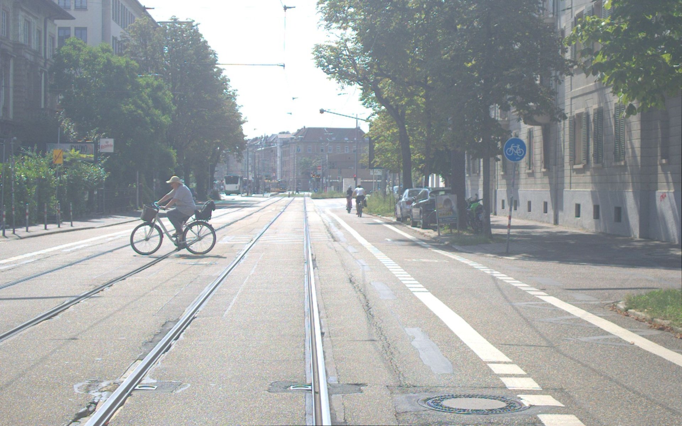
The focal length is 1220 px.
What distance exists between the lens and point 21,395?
346 inches

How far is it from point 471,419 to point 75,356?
4.12 meters

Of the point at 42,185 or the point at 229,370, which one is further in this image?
the point at 42,185

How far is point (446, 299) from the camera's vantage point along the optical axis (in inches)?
645

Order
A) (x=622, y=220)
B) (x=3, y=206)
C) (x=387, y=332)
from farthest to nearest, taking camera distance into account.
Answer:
(x=3, y=206) → (x=622, y=220) → (x=387, y=332)

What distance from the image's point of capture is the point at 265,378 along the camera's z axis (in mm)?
9545

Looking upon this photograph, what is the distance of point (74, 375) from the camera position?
31.6 ft

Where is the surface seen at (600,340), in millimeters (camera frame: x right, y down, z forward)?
(2711, 1357, 12591)

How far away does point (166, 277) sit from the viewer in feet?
64.7

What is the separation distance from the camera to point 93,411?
8216 millimetres

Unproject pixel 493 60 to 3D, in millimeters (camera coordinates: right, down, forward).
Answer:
(4166, -3967, 32826)

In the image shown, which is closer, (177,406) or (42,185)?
(177,406)

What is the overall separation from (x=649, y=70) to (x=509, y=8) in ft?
57.5

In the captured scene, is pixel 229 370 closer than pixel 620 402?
No

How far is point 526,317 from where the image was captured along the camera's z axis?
14439 mm

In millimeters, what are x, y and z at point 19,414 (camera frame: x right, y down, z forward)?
(-2129, 1365, 8109)

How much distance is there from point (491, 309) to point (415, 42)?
72.3ft

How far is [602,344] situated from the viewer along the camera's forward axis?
1224cm

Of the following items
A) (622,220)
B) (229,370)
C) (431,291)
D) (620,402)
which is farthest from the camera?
(622,220)

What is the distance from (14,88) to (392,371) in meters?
61.4

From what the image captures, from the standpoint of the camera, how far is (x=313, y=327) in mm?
13376

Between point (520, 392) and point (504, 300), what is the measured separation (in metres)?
7.39

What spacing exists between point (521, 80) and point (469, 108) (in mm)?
1901
